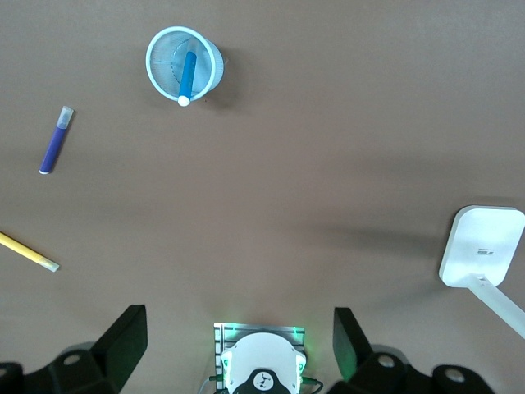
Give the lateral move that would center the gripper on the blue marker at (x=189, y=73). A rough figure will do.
The left/right displacement of the blue marker at (x=189, y=73) relative to the tool tip is 9 centimeters to the left.
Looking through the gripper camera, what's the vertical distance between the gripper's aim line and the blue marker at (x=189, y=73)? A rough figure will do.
In the tool frame, the up-or-down offset from the tool line to the blue marker at (x=189, y=73) is 20 centimeters up.
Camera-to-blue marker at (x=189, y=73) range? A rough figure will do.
The camera sees the blue marker at (x=189, y=73) at a depth of 42 centimeters.
